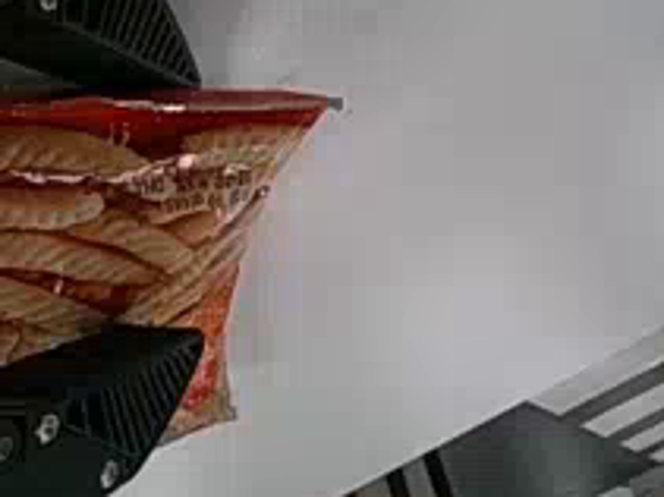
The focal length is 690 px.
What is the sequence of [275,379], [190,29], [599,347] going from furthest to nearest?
[599,347] → [275,379] → [190,29]

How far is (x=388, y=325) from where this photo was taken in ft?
1.239

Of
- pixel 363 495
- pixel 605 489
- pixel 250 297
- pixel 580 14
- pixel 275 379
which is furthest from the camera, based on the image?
pixel 605 489

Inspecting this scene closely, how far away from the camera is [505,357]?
1.501 ft

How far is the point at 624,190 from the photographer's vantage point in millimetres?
325

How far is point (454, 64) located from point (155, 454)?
1.019ft

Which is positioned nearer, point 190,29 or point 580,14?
point 190,29

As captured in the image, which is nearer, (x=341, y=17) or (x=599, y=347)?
(x=341, y=17)

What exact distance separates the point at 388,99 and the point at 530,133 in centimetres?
7.0

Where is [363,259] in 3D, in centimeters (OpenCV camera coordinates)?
(1.5, 0.5, 31.9)

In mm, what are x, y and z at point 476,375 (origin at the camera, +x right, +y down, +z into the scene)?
(101, 89, 472)

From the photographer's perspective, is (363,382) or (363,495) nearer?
(363,382)

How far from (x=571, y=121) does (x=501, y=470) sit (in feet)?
13.668

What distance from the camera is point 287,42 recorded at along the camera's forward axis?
0.209m

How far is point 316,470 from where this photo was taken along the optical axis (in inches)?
21.22

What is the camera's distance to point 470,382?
477 mm

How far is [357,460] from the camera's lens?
1.797 feet

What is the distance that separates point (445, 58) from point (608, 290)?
251 mm

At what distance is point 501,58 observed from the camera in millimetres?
234

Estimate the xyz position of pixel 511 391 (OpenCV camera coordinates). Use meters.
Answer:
(0.137, 0.109, 0.515)

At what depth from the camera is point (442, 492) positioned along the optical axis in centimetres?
261.0

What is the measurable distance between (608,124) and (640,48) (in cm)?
4.1

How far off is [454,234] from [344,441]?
24.1 centimetres
